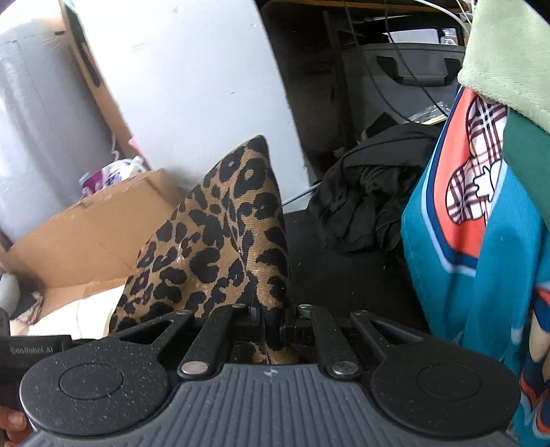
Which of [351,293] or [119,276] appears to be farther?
[119,276]

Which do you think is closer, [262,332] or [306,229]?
[262,332]

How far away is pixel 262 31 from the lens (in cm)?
24.5

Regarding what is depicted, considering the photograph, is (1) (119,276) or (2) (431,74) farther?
(1) (119,276)

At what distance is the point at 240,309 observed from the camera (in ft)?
0.32

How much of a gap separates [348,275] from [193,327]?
0.27 m

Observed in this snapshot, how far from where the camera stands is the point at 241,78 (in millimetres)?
289

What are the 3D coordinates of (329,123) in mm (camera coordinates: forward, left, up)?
(582, -149, 270)

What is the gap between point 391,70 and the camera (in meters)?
0.41

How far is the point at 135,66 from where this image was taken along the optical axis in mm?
261

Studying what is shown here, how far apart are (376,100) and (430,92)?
126 mm

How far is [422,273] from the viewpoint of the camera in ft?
0.69

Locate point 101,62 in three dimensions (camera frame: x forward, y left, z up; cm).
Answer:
(24.5, 24.7, 24.6)

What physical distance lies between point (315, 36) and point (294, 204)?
0.43 metres

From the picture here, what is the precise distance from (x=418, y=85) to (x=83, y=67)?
84.8 centimetres

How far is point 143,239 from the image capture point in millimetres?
439

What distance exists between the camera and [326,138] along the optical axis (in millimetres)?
611

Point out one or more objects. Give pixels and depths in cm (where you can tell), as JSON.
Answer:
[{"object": "white wall panel", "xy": [193, 86], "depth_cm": 29.2}, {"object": "leopard-print garment", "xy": [220, 251]}, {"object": "crumpled black garment", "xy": [364, 206], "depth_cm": 35.3}]
